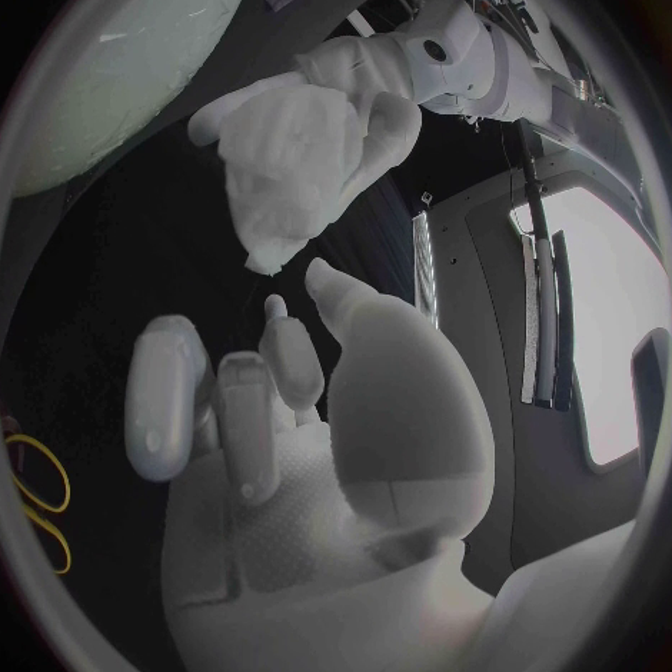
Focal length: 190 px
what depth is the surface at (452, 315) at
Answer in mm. I'd estimate 1566 mm.
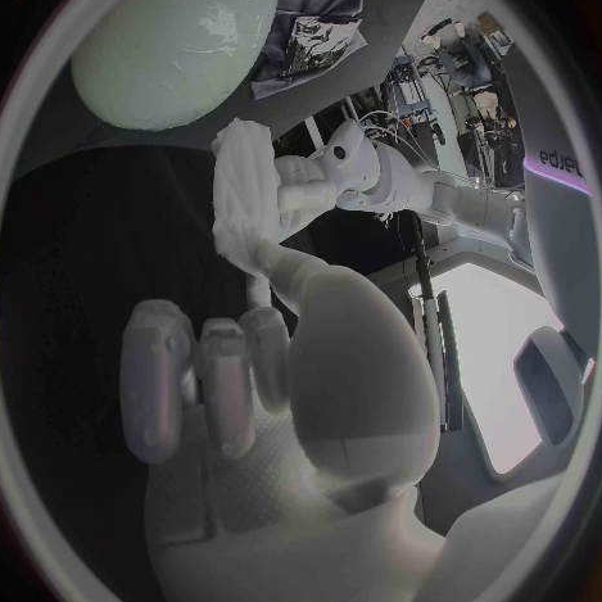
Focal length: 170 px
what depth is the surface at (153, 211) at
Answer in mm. I'd estimate 455 mm.
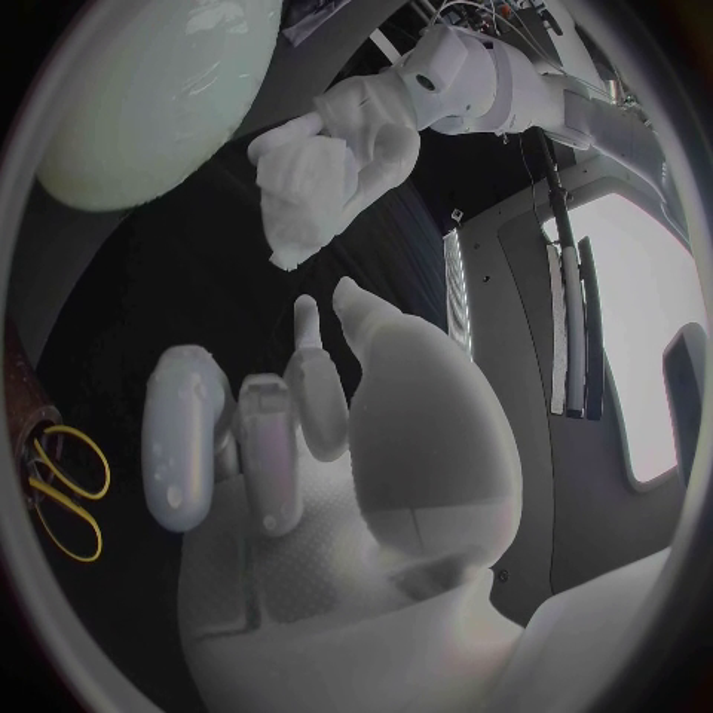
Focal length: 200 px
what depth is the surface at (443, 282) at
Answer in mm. I'd estimate 2078 mm.
